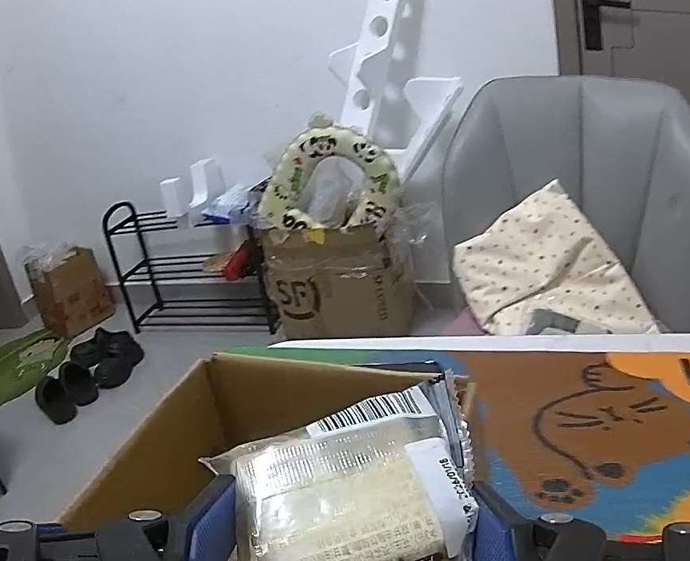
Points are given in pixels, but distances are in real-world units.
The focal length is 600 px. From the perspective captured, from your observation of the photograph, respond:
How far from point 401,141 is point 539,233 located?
937 millimetres

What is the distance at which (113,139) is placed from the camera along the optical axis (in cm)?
214.8

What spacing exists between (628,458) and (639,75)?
1.583 metres

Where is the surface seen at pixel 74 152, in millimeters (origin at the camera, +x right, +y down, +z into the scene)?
(-1099, -543, 2234)

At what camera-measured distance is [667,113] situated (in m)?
0.849

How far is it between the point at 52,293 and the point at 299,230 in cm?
119.9

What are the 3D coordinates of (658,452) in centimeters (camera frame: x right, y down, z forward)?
(20.2, 10.6, 33.6)

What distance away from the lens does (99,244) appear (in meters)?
2.373

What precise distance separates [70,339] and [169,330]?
45.6cm

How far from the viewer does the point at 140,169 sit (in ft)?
7.117

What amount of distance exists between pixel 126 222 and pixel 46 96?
2.176ft

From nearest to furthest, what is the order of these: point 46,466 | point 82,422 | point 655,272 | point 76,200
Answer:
point 655,272 < point 46,466 < point 82,422 < point 76,200

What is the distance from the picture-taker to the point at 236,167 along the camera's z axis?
2.053 metres

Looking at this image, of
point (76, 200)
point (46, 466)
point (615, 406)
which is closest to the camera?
point (615, 406)

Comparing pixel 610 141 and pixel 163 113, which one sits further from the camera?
pixel 163 113

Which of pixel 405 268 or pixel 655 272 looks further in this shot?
pixel 405 268

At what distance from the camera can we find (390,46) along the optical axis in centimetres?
165.9

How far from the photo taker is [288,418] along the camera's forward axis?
0.321 metres

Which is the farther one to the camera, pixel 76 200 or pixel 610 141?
pixel 76 200

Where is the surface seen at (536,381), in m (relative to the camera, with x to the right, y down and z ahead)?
(0.144, 0.074, 0.430)

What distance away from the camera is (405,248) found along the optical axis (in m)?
1.786

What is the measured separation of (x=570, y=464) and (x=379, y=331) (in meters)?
1.462

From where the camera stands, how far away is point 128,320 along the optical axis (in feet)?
7.671
